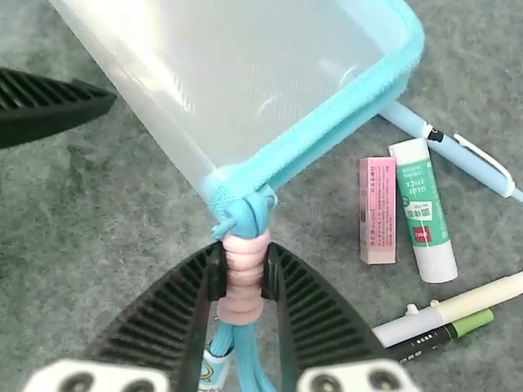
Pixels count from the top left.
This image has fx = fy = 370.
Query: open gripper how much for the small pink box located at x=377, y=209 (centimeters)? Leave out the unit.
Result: 1.9
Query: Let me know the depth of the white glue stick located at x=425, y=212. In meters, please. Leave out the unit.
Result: 0.203
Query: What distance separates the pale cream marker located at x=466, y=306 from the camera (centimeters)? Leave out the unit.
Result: 21.4
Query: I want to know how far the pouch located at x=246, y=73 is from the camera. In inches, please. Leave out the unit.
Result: 7.2
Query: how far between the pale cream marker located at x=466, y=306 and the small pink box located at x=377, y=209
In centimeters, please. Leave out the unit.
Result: 7.9
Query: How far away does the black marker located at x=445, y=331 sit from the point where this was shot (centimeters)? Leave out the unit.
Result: 21.3
